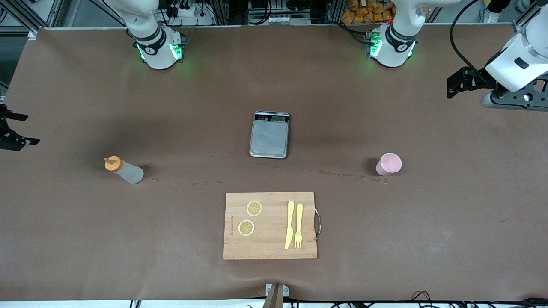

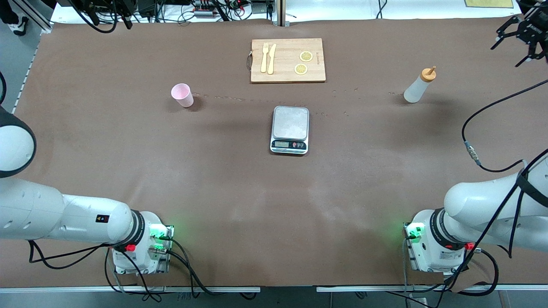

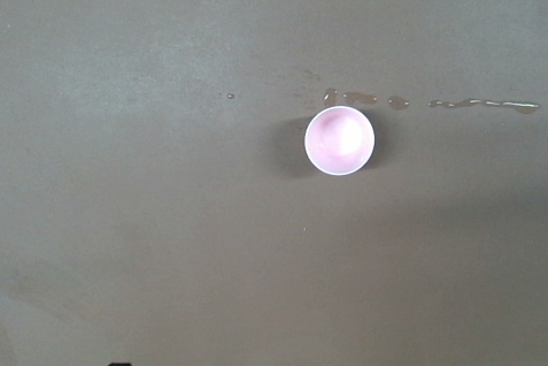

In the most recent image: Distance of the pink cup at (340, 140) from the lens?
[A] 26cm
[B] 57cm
B
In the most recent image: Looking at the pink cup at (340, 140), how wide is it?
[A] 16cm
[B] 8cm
B
